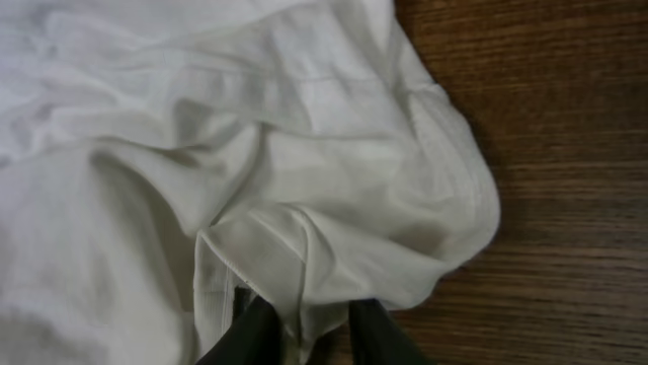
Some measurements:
Along the camera's viewing axis, the spot at pixel 489,319 is 3.9 inches out.
The spot at pixel 605,211 appears at a camera distance of 3.7 inches.
From the lens, the spot at pixel 284,274 is about 4.0 inches away.
The camera is separated from the spot at pixel 340,158 by 4.4 inches.
In this image, the depth of the spot at pixel 470,303 is roughly 4.0 inches.
